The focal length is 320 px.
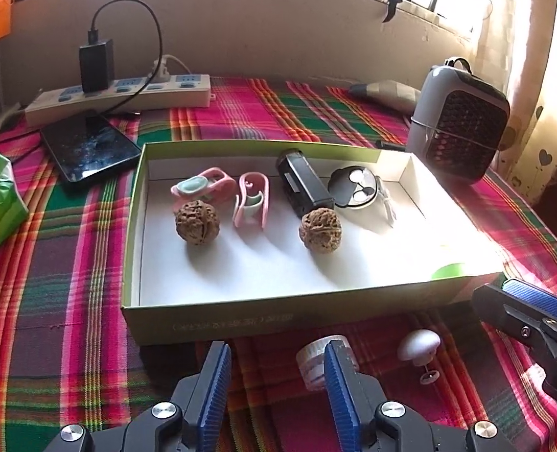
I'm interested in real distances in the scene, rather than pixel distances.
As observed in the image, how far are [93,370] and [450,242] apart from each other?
10.71 inches

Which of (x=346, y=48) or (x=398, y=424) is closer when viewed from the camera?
(x=398, y=424)

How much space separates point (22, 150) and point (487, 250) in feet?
1.522

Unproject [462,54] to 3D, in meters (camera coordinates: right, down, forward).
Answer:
(0.424, -0.419, 0.568)

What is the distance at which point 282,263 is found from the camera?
7.86 inches

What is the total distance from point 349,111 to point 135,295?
421 millimetres

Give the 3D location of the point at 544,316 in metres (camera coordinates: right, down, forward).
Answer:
(0.124, 0.036, 0.102)

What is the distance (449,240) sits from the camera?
0.239 meters

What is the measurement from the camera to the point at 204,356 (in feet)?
0.475

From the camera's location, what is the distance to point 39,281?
157 millimetres

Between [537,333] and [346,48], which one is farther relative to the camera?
[346,48]

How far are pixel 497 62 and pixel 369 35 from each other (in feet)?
0.833

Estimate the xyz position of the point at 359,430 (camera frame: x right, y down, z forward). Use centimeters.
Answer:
(2.1, 5.1, 6.6)

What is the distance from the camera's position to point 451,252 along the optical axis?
198 mm

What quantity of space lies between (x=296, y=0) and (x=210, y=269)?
50.4cm

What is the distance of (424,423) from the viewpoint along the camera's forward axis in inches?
2.52

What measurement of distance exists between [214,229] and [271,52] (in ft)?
1.465

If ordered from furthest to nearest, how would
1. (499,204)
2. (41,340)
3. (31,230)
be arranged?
(499,204) → (31,230) → (41,340)

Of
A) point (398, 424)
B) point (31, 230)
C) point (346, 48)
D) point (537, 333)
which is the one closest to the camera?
point (398, 424)

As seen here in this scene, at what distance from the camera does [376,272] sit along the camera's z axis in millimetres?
209

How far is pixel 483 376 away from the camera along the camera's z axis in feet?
0.520

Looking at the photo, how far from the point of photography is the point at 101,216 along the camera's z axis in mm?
206

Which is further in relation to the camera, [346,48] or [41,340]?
[346,48]
